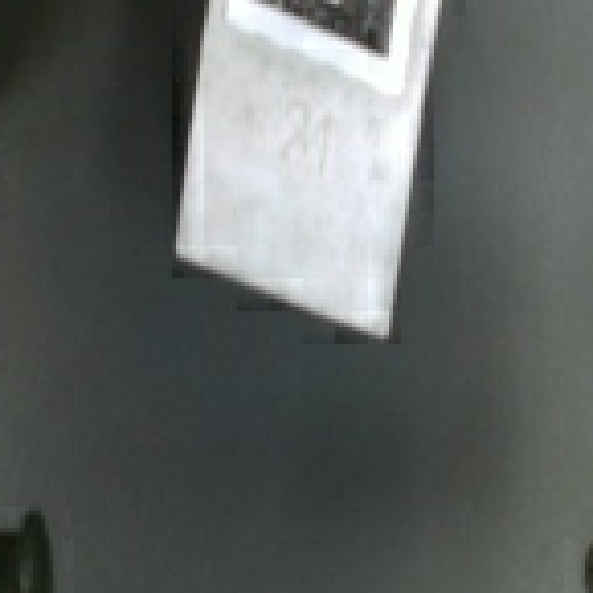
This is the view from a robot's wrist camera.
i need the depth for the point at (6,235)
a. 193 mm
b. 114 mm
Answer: b
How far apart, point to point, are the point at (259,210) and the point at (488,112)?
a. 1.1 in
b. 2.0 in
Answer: b
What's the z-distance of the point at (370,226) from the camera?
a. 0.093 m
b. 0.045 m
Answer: a
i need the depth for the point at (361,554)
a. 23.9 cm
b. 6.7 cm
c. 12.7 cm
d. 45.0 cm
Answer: c
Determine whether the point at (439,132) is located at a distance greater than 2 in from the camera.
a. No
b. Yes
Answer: b
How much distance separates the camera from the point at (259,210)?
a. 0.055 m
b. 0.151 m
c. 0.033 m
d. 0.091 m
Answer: d
